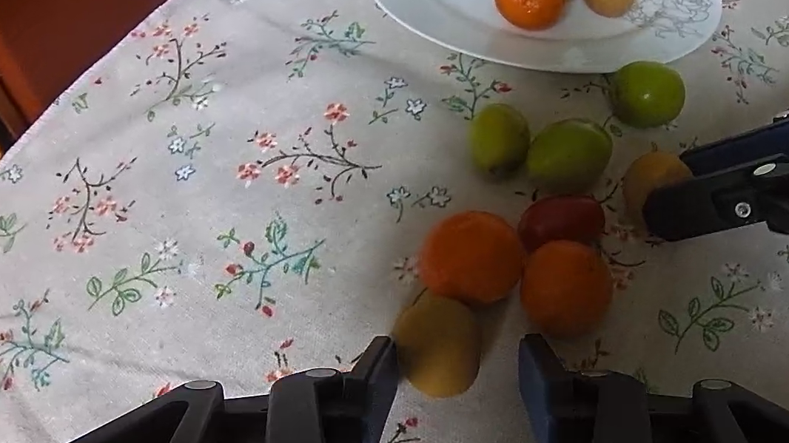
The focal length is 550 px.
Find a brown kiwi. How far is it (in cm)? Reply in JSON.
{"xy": [439, 343], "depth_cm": 14.8}
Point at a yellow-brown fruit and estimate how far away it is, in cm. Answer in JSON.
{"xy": [651, 177], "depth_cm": 18.6}
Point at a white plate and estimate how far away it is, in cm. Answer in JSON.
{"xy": [460, 1], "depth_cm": 27.6}
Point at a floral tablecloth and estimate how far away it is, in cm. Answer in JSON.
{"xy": [163, 187], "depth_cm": 21.3}
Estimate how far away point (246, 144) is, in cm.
22.7
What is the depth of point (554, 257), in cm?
16.7
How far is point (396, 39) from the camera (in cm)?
26.6
